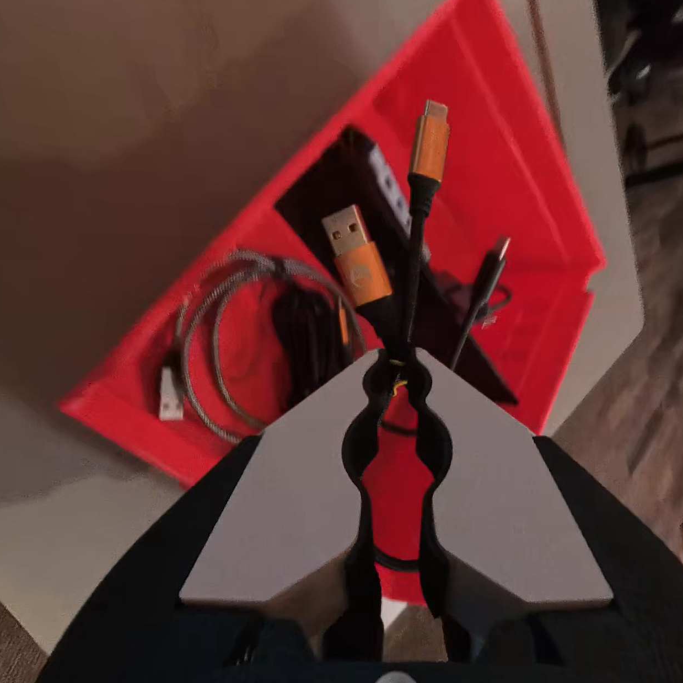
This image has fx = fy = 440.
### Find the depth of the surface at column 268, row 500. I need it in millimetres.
80 millimetres, roughly.

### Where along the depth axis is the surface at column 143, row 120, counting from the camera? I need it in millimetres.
251 millimetres or so.

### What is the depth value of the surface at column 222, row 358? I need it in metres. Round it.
About 0.26 metres from the camera.

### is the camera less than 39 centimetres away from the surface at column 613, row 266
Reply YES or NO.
NO.

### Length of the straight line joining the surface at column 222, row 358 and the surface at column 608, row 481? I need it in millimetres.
Just about 2419 millimetres.

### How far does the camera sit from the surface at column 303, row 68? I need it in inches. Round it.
12 inches.

